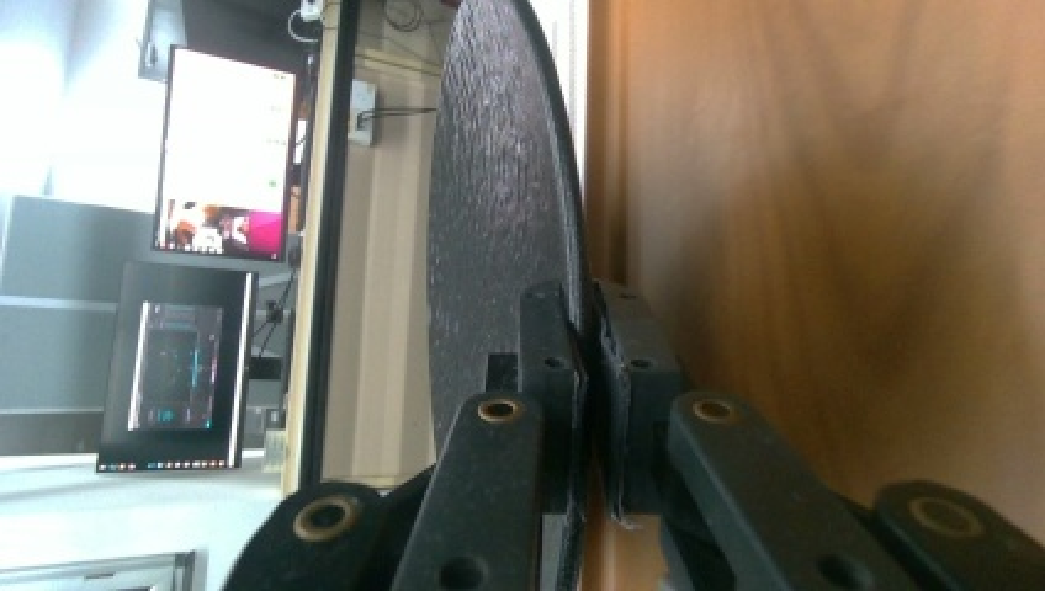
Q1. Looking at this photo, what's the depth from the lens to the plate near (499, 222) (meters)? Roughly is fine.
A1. 0.19 m or so.

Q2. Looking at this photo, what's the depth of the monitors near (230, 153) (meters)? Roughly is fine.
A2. 1.61 m or so.

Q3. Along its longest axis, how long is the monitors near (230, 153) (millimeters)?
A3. Looks like 597 mm.

